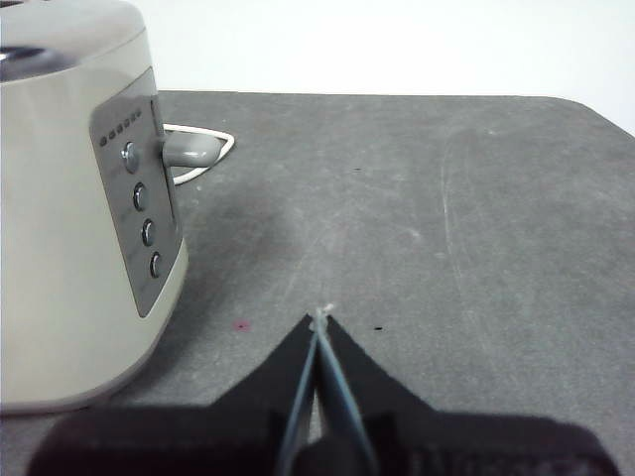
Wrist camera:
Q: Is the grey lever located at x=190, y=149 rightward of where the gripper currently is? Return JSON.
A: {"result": false}
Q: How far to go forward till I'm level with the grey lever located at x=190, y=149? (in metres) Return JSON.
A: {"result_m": 0.134}
